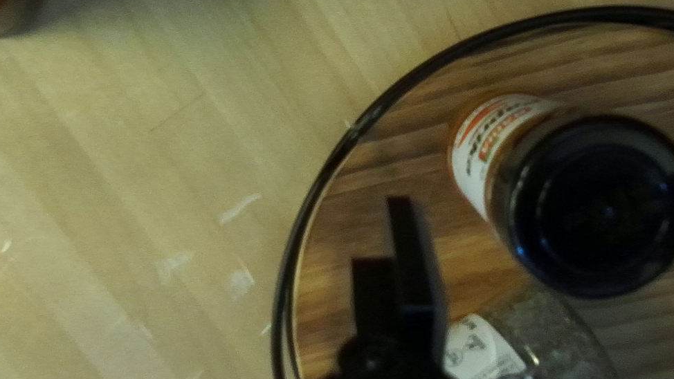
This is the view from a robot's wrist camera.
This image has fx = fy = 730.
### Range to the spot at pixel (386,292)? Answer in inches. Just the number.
4.9

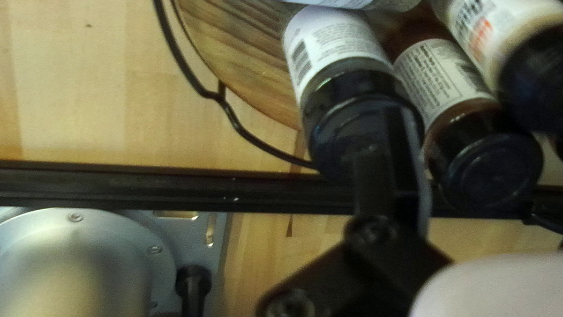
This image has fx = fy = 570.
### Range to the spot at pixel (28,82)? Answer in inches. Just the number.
12.8

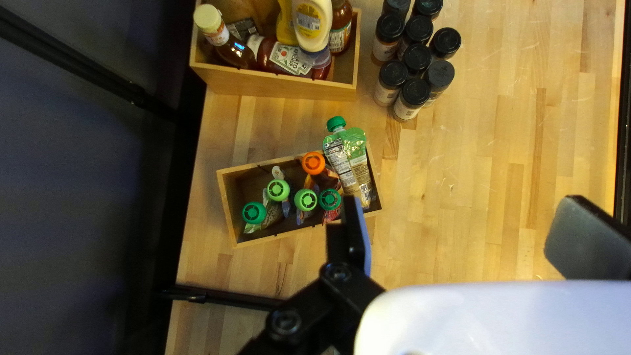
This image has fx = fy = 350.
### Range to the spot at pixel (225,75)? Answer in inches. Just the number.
22.9

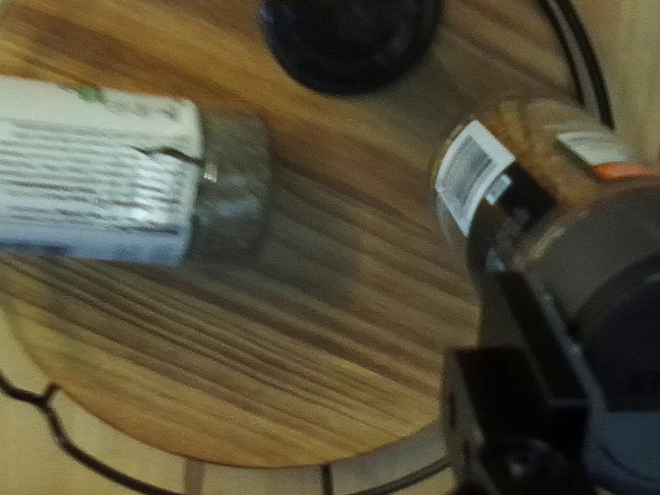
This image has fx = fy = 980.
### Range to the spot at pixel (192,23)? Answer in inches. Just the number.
13.5

